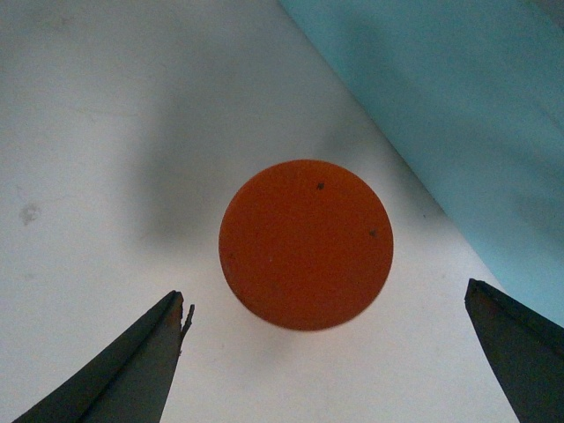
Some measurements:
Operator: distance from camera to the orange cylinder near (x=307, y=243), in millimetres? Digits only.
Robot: 85
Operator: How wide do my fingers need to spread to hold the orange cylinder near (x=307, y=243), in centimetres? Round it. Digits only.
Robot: 4
